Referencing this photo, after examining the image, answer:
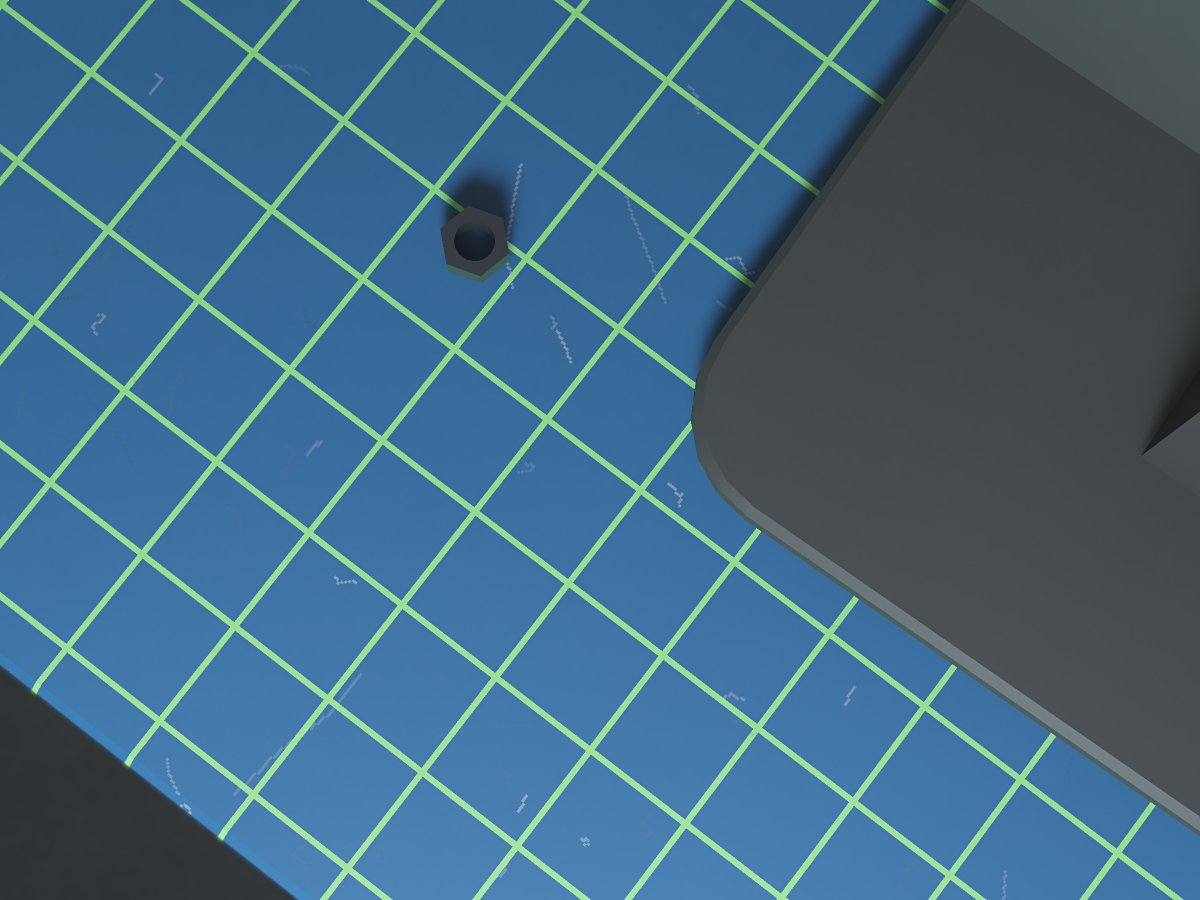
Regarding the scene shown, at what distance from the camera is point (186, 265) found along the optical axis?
0.560 metres

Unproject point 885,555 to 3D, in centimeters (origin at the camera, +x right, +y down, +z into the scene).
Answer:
(5.6, 2.1, 54.2)

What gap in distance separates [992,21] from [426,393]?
0.138 metres

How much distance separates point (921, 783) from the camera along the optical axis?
1.788 feet

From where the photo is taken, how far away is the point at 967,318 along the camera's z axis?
550mm

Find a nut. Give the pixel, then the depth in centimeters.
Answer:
(469, 223), 55.6 centimeters

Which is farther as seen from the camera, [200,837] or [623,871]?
[200,837]

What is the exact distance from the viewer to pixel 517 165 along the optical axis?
564 mm

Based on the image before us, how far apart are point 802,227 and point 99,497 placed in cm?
15.1

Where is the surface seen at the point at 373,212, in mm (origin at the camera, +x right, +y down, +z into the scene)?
(-46, -48, 562)

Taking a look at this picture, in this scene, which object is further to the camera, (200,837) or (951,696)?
(200,837)

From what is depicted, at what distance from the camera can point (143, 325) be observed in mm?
557

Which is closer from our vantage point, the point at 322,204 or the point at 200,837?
the point at 322,204

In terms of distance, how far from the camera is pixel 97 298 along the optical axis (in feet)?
1.832

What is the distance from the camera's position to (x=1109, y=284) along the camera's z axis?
0.551 meters

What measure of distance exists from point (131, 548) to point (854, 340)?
15.0 centimetres

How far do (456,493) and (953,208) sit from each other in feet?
0.378

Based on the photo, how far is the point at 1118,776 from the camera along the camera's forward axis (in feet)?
1.772
